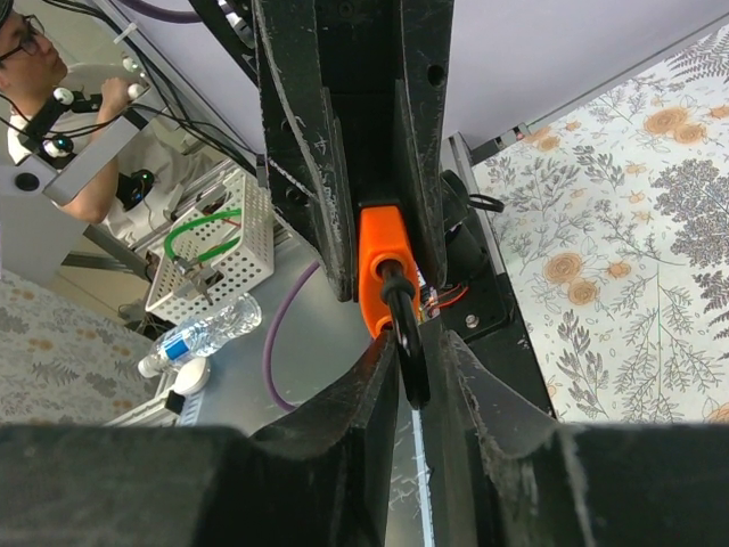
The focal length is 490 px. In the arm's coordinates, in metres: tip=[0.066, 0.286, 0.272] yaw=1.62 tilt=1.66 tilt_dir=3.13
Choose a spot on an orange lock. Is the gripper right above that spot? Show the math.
Orange lock: at (384, 239)
Going straight down, the gripper lands at: (417, 339)
Error right in the picture ≈ 0.000 m
Error up in the picture ≈ 0.026 m
Picture right, in the arm's axes = (cos(yaw), sin(yaw)) = (cos(1.62), sin(1.62)) = (-0.049, 0.999)
Picture up, in the arm's axes = (-sin(yaw), cos(yaw)) = (-0.999, -0.049)
Move = error right * picture right + error up * picture up = 0.000 * (-0.049, 0.999) + 0.026 * (-0.999, -0.049) = (-0.026, -0.001) m
Goal = tip + move = (0.066, 0.286) + (-0.026, -0.001) = (0.040, 0.285) m
Distance to move = sqrt((-0.026)^2 + (-0.001)^2) = 0.026 m
Lined up (within 0.02 m)? 0.026 >= 0.02, so no
